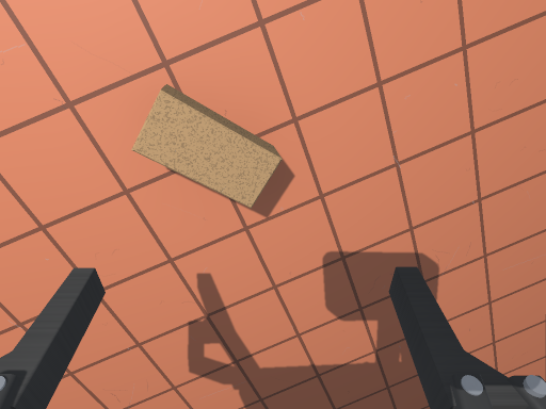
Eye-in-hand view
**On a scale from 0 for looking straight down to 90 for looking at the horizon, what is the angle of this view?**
27 degrees.

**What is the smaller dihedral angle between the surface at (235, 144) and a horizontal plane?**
0 degrees.

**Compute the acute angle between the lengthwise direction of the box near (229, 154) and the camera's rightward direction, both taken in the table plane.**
32 degrees.

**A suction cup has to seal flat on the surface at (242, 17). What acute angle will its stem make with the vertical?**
0 degrees.

